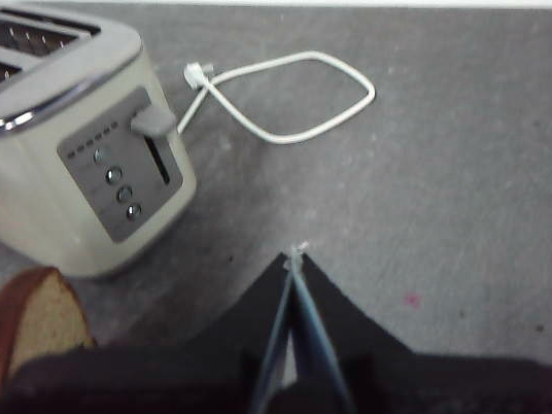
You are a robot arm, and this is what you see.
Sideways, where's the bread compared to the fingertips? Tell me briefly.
Should be 12.6 cm left.
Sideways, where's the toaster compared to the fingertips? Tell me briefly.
Should be 15.4 cm left.
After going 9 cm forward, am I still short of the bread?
No
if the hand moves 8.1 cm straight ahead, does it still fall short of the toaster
Yes
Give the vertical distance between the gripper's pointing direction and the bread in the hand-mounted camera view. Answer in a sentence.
Nudge it 7.2 cm down.
